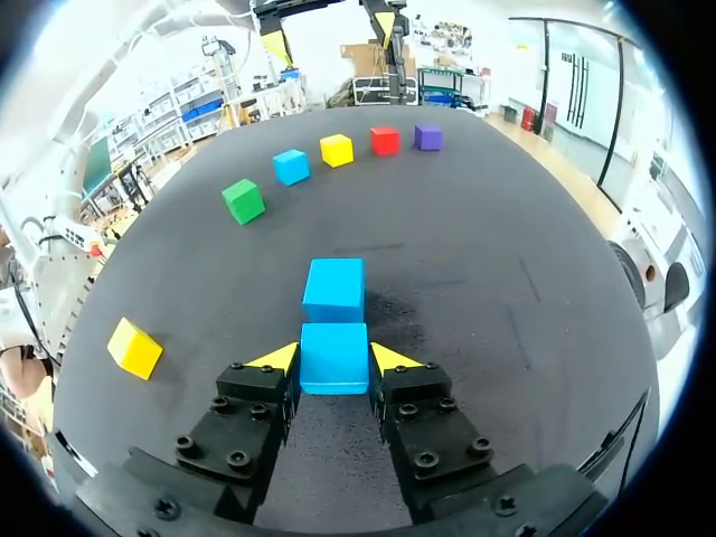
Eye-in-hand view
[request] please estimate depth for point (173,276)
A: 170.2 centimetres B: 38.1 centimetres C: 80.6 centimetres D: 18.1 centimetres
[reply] D
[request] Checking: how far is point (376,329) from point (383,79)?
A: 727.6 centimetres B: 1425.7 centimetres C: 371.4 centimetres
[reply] C
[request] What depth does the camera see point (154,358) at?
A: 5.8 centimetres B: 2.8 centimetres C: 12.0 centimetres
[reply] C
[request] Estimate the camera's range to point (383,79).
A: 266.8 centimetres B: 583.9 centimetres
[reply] A
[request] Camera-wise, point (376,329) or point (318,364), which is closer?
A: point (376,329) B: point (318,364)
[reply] B
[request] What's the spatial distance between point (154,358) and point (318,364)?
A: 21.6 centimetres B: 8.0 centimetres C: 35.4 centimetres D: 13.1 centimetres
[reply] D
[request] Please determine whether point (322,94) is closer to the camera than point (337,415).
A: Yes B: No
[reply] B
